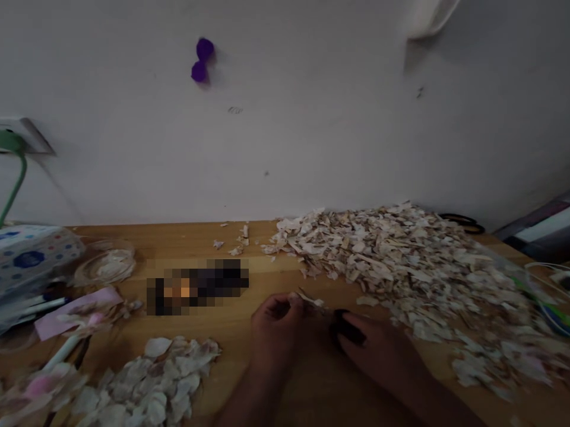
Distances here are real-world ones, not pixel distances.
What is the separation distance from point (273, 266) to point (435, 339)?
0.292 meters

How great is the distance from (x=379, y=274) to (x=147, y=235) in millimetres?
523

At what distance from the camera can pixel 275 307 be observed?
29.2 cm

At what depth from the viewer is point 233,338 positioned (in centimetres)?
27.7

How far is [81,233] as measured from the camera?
391 mm

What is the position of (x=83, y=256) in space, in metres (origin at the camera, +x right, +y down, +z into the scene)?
(-0.401, 0.114, 0.325)

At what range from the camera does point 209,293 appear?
1.090 feet

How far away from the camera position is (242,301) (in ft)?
1.115

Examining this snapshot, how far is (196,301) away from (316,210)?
38.9 centimetres

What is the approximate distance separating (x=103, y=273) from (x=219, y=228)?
10.16 inches

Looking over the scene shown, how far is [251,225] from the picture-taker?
0.512 metres

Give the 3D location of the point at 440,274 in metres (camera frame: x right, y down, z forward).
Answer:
(0.305, 0.162, 0.423)

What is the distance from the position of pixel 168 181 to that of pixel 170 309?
1.292ft

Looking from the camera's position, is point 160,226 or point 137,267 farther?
point 160,226

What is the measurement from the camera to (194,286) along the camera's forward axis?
1.063 ft

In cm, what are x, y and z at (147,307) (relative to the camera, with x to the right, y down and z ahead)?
(-23.5, 21.3, 29.4)

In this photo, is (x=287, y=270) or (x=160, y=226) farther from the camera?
(x=160, y=226)

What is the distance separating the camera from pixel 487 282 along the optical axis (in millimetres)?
439

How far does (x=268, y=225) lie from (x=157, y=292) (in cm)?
31.4

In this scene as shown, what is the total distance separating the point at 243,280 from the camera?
14.06 inches
